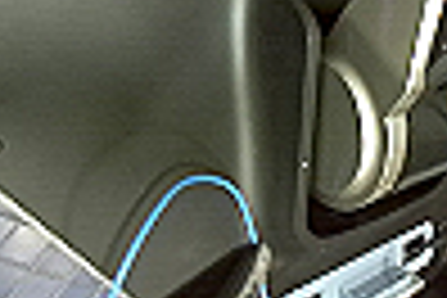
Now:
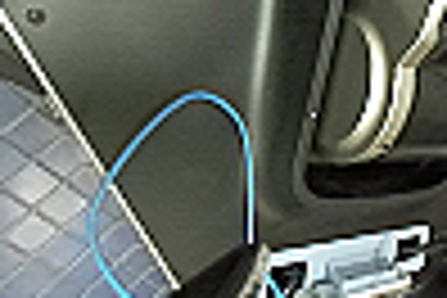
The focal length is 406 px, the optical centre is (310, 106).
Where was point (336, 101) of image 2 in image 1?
[328, 149]
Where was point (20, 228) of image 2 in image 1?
[21, 289]
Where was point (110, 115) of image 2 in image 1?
[96, 219]
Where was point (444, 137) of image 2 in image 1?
[441, 162]
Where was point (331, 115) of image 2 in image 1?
[325, 163]
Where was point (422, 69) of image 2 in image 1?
[412, 112]
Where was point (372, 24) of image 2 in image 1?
[354, 72]
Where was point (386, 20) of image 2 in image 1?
[368, 65]
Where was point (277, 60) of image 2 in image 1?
[260, 116]
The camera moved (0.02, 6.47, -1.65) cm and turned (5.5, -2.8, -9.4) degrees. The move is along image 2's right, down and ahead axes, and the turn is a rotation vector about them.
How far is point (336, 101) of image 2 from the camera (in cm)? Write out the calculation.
Same point in image 1: (328, 149)
Lens distortion: small
Without the rotation = (328, 149) rotated by (-5.5, 2.8, 9.4) degrees = (338, 193)
Disparity in y = 193 − 101 = 92 px
Pixels from centre = 193 − 106 = 87 px
Depth = (focal length × move down − pixels from centre × move ahead) ÷ disparity = (406 × 6.47 − 87 × (-1.65)) ÷ 92 = (2626.82 − (-143.55)) ÷ 92 = 2770.37 ÷ 92 = 30.1 cm
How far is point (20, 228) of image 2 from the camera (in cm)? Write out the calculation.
Same point in image 1: (21, 289)
Lens distortion: small
Without the rotation = (21, 289) rotated by (-5.5, 2.8, 9.4) degrees = (9, 281)
Disparity in y = 281 − 228 = 53 px
Pixels from centre = 281 − 106 = 175 px
Depth = (focal length × move down − pixels from centre × move ahead) ÷ disparity = (406 × 6.47 − 175 × (-1.65)) ÷ 53 = (2626.82 − (-288.75)) ÷ 53 = 2915.57 ÷ 53 = 55.0 cm
